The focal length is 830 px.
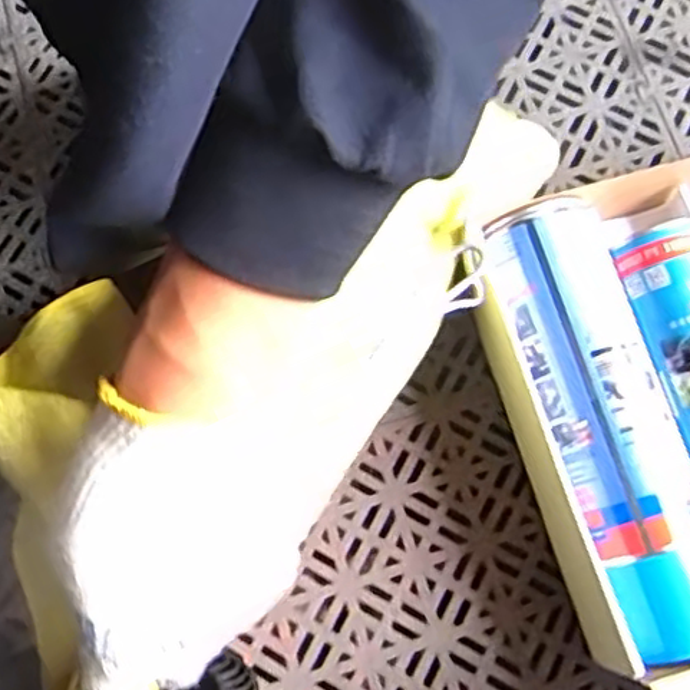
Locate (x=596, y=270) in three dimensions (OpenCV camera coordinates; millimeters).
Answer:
(146, -44, 481)

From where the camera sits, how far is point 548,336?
0.44m

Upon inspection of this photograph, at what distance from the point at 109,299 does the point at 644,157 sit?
1.135 ft

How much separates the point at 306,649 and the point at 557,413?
189mm

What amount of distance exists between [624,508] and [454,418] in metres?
0.11

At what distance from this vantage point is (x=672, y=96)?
0.54m

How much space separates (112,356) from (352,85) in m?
0.26

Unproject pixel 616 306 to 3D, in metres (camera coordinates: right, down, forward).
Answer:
(0.155, -0.023, 0.475)

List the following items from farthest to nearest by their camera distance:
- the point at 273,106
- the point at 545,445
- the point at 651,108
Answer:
the point at 651,108
the point at 545,445
the point at 273,106

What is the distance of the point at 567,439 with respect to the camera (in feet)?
1.43

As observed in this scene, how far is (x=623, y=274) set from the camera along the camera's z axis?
0.47 m

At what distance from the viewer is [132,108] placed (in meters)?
0.21

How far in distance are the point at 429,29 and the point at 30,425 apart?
273 millimetres

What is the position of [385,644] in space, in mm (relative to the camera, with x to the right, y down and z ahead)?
(22, 163, 466)

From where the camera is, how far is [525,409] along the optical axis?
43.2cm

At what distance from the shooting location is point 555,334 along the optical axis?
440 millimetres

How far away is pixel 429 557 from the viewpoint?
477 mm

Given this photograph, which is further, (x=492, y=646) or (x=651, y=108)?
(x=651, y=108)

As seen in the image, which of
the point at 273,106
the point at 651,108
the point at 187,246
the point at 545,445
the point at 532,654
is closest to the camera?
the point at 273,106

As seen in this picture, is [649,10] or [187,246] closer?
[187,246]

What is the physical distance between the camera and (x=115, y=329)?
18.10 inches

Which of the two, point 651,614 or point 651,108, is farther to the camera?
point 651,108

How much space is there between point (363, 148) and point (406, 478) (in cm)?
27.3
